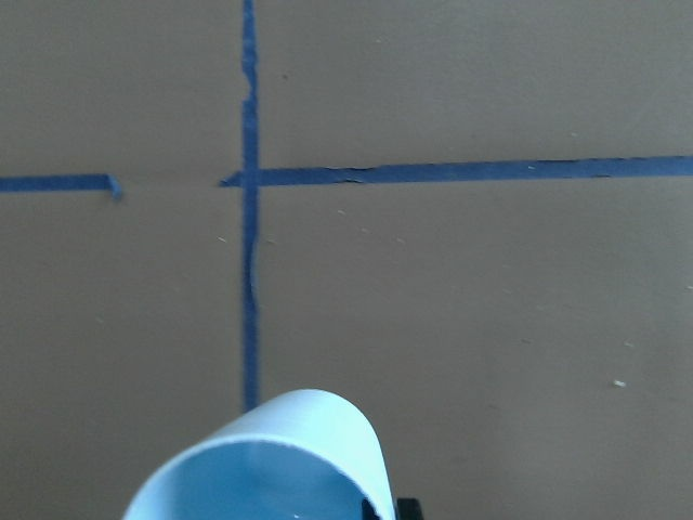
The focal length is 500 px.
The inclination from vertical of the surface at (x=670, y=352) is 90°.
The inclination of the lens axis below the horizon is 81°.
